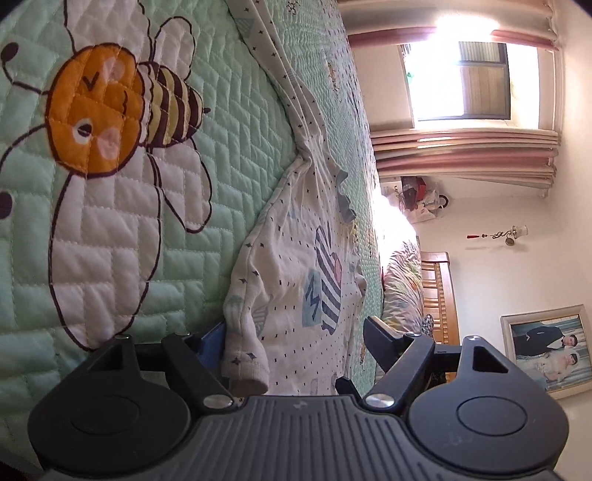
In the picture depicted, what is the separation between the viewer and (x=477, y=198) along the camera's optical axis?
2.560 metres

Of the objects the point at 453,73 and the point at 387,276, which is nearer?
the point at 387,276

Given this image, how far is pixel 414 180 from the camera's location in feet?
8.069

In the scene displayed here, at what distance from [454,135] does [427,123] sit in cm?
37.6

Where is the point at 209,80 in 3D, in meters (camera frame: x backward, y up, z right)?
(-0.159, 0.124, -0.063)

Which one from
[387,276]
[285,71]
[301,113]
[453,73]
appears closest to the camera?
[285,71]

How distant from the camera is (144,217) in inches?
4.40

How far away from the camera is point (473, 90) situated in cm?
228.0

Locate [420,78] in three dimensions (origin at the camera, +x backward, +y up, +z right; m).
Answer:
(-2.315, 1.907, 1.301)

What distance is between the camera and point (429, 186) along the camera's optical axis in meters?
2.562

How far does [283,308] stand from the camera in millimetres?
248

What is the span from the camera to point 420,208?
8.373 ft

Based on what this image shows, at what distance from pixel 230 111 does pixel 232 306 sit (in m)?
0.144

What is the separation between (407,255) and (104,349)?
68.04 inches

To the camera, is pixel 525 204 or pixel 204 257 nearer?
pixel 204 257

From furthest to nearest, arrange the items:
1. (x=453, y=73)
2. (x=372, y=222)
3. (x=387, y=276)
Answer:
(x=453, y=73) → (x=387, y=276) → (x=372, y=222)

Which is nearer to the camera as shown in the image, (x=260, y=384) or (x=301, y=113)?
(x=260, y=384)

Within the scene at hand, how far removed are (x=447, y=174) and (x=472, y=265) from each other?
93.9 cm

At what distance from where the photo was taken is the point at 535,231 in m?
2.004

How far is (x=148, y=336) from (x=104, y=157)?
0.268 ft

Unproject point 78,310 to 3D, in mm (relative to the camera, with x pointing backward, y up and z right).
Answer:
(-77, -20, -81)

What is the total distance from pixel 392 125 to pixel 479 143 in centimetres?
88.4

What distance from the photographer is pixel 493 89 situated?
2176 mm
